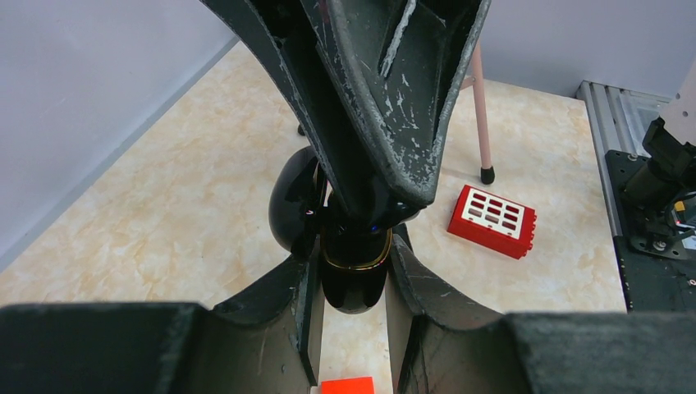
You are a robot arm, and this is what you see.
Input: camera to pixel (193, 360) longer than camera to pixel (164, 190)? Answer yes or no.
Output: No
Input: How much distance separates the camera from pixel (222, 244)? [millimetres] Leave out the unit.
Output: 439
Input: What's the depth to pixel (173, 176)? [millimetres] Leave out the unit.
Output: 501
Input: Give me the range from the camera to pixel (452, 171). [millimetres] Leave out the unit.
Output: 544
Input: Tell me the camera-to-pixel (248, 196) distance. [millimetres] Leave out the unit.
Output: 488
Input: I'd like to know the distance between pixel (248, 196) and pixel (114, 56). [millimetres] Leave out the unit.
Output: 290
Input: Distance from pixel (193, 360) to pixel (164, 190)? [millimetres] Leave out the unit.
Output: 512
